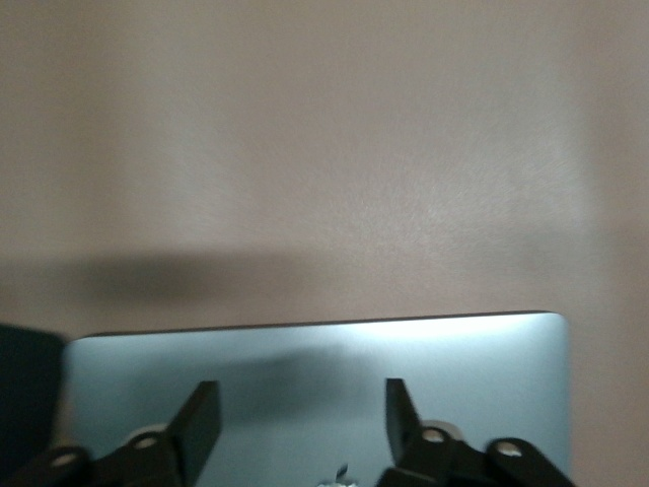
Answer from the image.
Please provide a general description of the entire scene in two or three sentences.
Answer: A silvery-blue device with an Apple logo lies against a plain beige surface, and it is partly cut off by the lower edge of the photo. Two black gripper fingers with visible fasteners extend into view in front of it. A dark object is partly visible at the left edge, and soft shadows and highlights fall across the surface.
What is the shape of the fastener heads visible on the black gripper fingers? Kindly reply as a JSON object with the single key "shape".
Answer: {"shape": "round"}
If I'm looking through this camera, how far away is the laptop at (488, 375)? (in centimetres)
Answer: Approximately 24.6 cm.
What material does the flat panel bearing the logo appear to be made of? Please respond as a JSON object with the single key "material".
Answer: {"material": "metal"}
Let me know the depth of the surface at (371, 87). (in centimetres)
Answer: Approximately 24.1 cm.
